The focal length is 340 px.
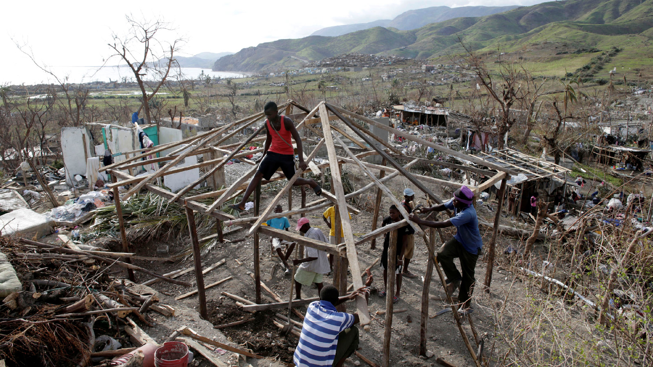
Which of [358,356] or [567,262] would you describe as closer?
[358,356]

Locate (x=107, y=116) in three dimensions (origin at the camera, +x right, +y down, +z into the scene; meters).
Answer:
(-16.81, -5.19, 26.05)

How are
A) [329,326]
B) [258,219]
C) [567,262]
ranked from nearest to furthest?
[329,326] < [258,219] < [567,262]

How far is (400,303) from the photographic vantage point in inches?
227

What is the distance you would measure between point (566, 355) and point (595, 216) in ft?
9.32

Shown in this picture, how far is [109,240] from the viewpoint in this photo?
7.33 m

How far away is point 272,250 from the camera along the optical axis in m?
7.18

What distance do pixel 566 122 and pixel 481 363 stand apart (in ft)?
71.0

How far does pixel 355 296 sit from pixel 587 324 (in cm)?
265

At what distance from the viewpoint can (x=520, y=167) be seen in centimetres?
1064

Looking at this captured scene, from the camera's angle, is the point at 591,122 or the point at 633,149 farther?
the point at 591,122

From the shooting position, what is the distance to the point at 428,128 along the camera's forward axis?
21.2 meters

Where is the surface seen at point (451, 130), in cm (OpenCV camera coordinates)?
(793, -336, 2155)

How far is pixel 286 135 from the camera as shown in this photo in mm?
4762

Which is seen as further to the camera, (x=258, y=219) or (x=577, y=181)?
(x=577, y=181)

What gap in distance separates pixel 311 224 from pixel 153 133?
7.12 meters

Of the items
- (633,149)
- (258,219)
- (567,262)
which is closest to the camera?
(258,219)

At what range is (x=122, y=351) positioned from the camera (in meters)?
3.62

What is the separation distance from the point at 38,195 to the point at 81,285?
8556 mm

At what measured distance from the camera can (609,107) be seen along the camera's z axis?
23.4 m

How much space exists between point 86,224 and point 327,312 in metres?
7.97

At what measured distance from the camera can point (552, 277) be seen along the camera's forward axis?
5211 mm

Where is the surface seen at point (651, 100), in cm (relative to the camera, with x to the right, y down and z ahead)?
(2507, -637, 2612)
